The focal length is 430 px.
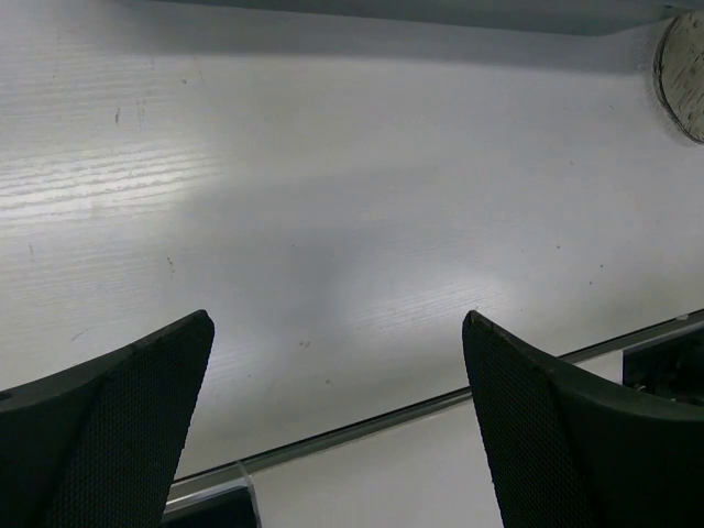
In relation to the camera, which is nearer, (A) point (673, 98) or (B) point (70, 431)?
(B) point (70, 431)

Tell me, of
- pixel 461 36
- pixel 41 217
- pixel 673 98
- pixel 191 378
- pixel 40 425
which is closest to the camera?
pixel 40 425

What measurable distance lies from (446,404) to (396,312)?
107mm

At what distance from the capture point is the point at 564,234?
427 millimetres

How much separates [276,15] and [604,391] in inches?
12.67

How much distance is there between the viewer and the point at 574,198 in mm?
425

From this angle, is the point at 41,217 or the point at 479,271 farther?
the point at 479,271

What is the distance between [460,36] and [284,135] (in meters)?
0.17

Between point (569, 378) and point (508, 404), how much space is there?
0.02m

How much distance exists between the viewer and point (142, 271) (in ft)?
0.99

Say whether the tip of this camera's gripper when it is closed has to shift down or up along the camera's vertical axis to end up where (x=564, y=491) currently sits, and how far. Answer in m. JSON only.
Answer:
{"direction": "down", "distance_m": 0.023}

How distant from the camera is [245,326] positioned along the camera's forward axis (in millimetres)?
333

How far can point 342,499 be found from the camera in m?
0.38

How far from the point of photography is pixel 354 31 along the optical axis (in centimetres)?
32.8

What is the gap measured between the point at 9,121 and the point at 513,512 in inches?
13.15

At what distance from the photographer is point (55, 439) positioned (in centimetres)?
7.1

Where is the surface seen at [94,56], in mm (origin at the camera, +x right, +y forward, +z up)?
(-166, 274, 136)

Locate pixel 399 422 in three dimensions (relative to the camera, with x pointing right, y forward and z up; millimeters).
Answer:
(43, 389, -140)

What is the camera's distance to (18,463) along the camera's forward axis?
0.06 meters

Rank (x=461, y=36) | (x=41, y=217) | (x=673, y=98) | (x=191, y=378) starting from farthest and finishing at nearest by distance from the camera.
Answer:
1. (x=673, y=98)
2. (x=461, y=36)
3. (x=41, y=217)
4. (x=191, y=378)

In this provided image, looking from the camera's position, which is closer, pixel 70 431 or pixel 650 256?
pixel 70 431

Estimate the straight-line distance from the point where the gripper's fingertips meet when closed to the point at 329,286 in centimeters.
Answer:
20.2

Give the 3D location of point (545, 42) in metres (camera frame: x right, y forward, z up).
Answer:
(0.174, 0.386, 0.204)

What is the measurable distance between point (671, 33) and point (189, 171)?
490 millimetres

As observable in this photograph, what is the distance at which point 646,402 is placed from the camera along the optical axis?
0.239ft

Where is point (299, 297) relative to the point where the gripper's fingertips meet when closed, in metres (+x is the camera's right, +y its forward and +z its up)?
(-0.035, 0.195, -0.007)

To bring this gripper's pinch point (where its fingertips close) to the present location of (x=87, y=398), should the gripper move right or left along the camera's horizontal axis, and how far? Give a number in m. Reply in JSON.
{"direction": "left", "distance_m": 0.043}
